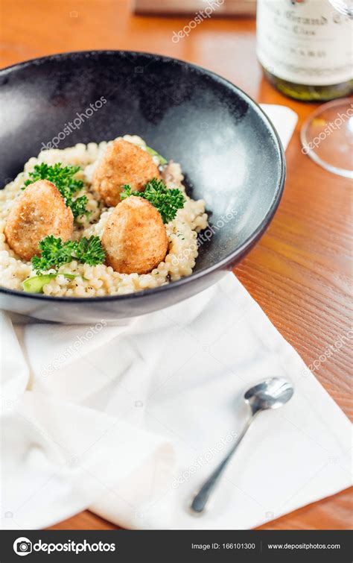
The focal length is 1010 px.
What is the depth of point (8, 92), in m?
0.902
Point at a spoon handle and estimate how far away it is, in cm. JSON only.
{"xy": [215, 476], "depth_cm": 67.0}
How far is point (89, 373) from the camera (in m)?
0.739
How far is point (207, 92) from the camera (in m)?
0.905
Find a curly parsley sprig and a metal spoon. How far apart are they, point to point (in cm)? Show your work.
Curly parsley sprig: pixel (68, 253), depth ~ 76.4 cm
Metal spoon: pixel (256, 404), depth ~ 71.2 cm
Offset in the image plane ~ 17.5 cm
Depth offset = 76.4 - 71.2 = 5.2 cm
Straight-line distance = sqrt(offset in the image plane**2 + depth offset**2) = sqrt(17.5**2 + 5.2**2) = 18.3 cm
